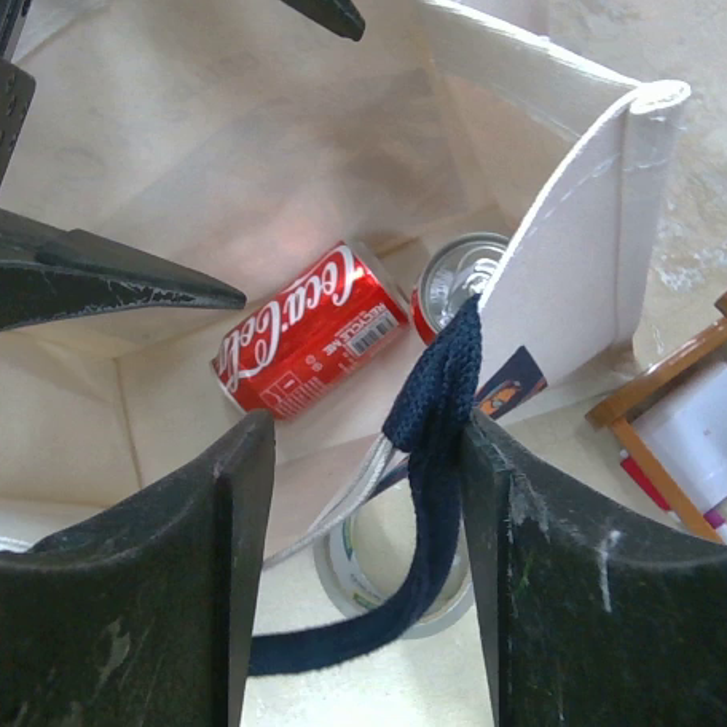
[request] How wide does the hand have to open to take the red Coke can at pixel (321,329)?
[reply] Something like 6.1 cm.
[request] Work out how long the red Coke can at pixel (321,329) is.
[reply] Estimated 11.1 cm.
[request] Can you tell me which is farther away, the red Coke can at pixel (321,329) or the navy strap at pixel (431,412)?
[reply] Farther: the red Coke can
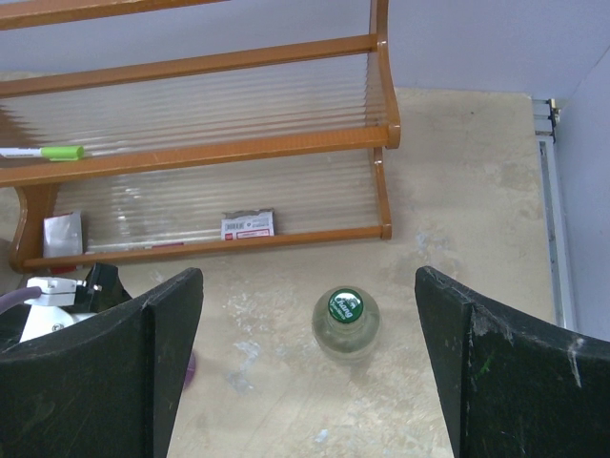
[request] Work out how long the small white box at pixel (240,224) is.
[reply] Estimated 6.9 cm.
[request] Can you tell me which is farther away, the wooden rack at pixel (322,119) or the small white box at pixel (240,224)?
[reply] Farther: the wooden rack
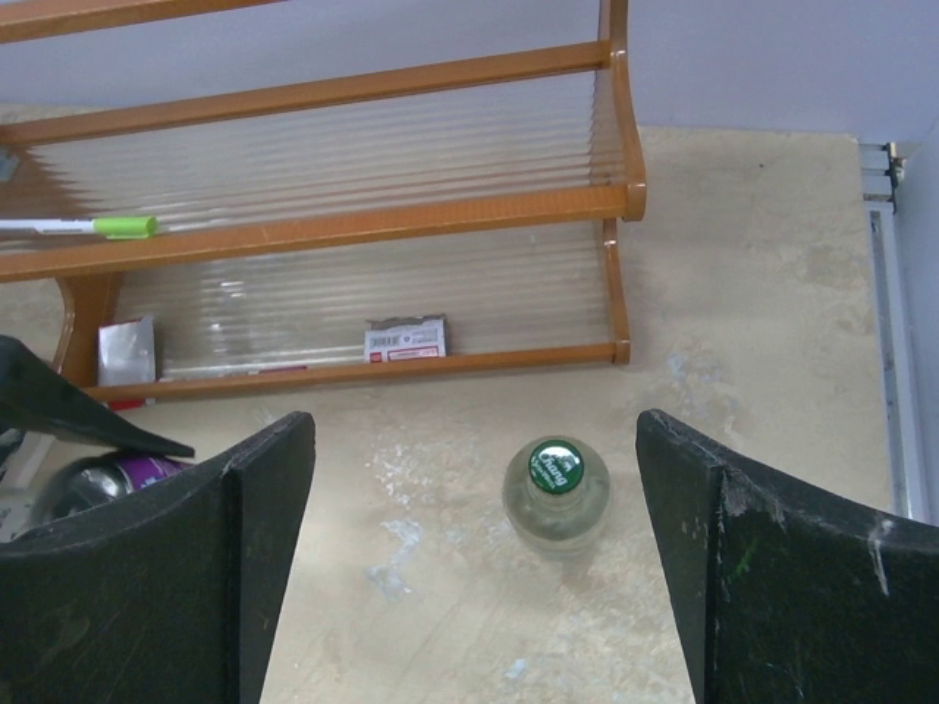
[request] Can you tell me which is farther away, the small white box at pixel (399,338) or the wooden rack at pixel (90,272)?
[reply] Farther: the small white box
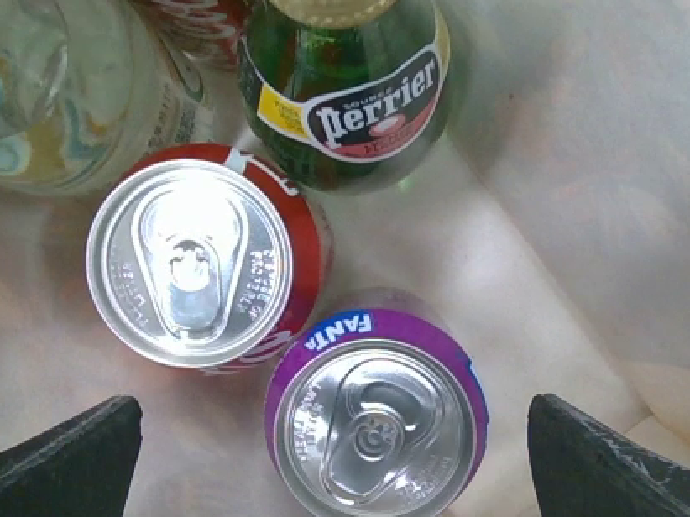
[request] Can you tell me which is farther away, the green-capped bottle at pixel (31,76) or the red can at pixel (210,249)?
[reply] Farther: the red can
